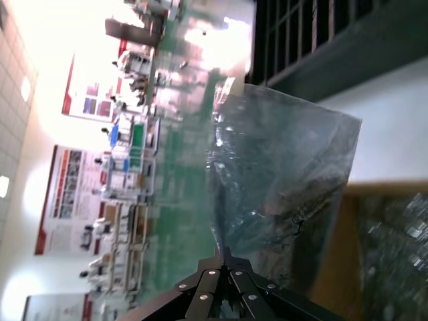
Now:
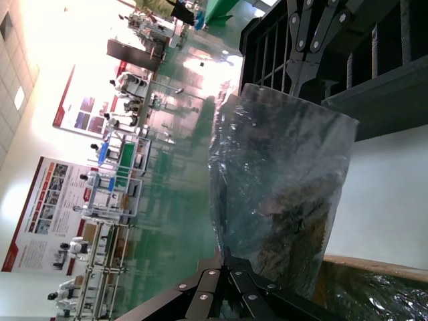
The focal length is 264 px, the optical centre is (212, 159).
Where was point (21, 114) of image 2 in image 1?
[29, 105]
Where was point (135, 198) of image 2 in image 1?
[150, 178]
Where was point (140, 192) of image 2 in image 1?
[155, 171]
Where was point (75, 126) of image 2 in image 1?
[84, 112]
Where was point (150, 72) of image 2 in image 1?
[152, 48]
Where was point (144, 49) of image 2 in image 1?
[143, 25]
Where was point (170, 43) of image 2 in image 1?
[169, 15]
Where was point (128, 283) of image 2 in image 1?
[152, 258]
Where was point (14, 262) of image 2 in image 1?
[44, 246]
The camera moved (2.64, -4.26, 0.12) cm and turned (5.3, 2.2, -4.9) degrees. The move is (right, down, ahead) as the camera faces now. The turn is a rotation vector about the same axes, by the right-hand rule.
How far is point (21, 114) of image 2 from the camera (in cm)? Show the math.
Match in image 1: (29, 105)
Lens distortion: small
Without the rotation = (29, 105) rotated by (-5.3, -2.2, 4.9) degrees = (21, 113)
Shift in y = 113 − 114 = -1 px, too small to triangulate
Depth by eye ≈ 611.8 cm
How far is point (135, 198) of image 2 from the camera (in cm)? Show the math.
Match in image 1: (150, 178)
Lens distortion: small
Without the rotation = (150, 178) rotated by (-5.3, -2.2, 4.9) degrees = (136, 197)
Shift in x = 136 − 135 = 1 px, too small to triangulate
Depth by eye ≈ 625.4 cm
